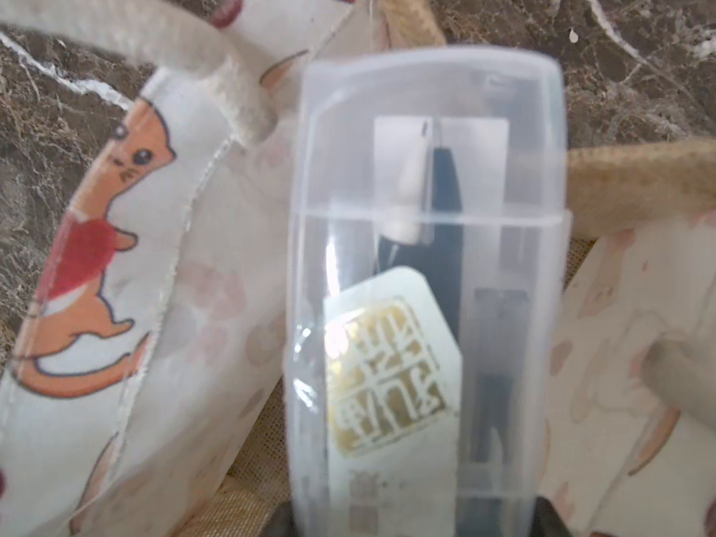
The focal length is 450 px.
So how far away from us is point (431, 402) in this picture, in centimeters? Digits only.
7.4
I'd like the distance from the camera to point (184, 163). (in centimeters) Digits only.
10.9
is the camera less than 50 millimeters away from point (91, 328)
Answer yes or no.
no
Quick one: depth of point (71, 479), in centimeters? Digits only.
12.0
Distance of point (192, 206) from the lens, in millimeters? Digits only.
117
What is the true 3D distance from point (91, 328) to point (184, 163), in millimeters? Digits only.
42
